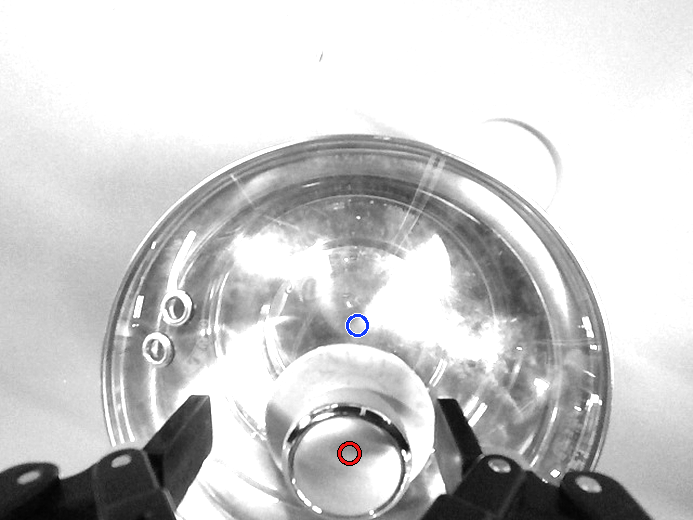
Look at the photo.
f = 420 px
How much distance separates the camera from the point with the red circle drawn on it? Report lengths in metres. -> approx. 0.139 m
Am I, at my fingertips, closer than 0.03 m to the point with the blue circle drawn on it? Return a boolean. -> false
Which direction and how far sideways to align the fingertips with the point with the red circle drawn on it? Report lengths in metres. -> right by 0.010 m
